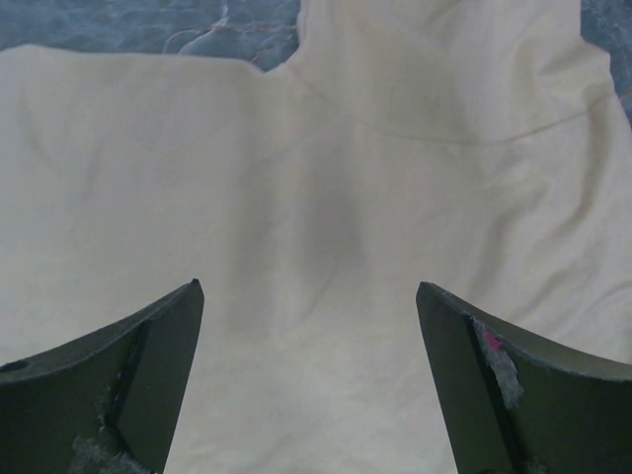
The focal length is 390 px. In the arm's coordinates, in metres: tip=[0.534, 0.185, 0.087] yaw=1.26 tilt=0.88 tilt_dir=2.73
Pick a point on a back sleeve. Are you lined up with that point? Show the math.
Back sleeve: pixel (444, 59)
Where the gripper would land if it went straight down: (295, 276)
Error right in the image ≈ 0.087 m
Error up in the image ≈ 0.124 m
Image right, in the arm's axes = (cos(yaw), sin(yaw)) = (cos(1.26), sin(1.26)) = (0.306, 0.952)
Image up, in the arm's axes = (-sin(yaw), cos(yaw)) = (-0.952, 0.306)
Move = error right × image right + error up × image up = 0.087 × (0.306, 0.952) + 0.124 × (-0.952, 0.306) = (-0.091, 0.121) m
Target = tip + move = (0.534, 0.185) + (-0.091, 0.121) = (0.443, 0.306) m
Distance to move = √((-0.091)² + 0.121²) = 0.151 m
Lined up (within 0.02 m)? 0.151 ≥ 0.02, so no
